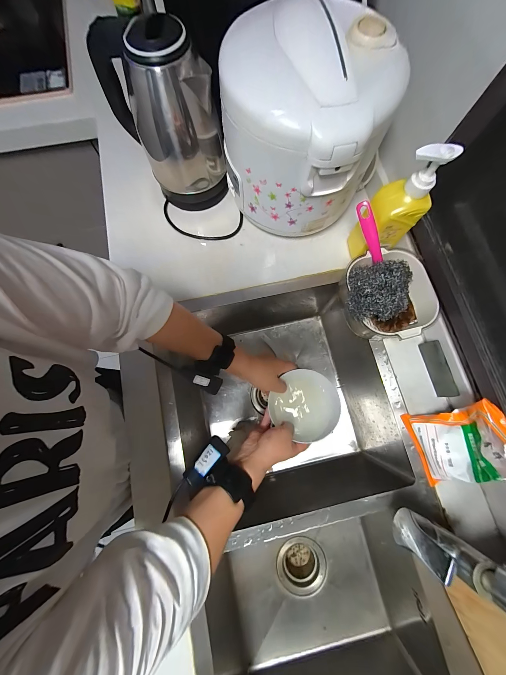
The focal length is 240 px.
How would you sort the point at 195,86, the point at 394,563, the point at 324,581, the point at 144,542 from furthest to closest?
the point at 324,581 > the point at 394,563 > the point at 195,86 > the point at 144,542

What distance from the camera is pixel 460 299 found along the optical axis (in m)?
0.387

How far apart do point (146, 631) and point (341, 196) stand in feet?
1.935

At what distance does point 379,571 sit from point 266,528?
35.1cm

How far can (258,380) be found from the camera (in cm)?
41.9

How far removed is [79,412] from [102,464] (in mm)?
74

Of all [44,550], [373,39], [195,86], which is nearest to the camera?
[44,550]

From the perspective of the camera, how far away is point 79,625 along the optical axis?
0.183 m

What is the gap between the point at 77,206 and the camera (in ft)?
2.637

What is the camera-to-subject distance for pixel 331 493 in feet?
1.401

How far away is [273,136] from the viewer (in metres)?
0.313

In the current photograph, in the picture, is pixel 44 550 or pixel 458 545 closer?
pixel 44 550

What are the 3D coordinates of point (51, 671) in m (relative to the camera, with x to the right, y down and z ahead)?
(-0.132, 0.219, 0.158)

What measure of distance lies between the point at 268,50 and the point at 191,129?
0.185 meters

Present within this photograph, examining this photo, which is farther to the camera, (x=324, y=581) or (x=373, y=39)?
(x=324, y=581)

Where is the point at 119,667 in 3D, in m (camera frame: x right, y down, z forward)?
(-0.104, 0.256, 0.187)

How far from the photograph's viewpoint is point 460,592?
13.66 inches

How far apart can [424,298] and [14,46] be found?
1170mm

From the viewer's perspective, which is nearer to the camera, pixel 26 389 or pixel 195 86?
pixel 26 389

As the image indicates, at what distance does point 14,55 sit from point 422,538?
4.458 feet

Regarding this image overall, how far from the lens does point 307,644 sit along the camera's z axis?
0.499 metres

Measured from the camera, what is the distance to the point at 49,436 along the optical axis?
21.7 cm

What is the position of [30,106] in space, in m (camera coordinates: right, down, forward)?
(-0.538, -0.559, 0.582)
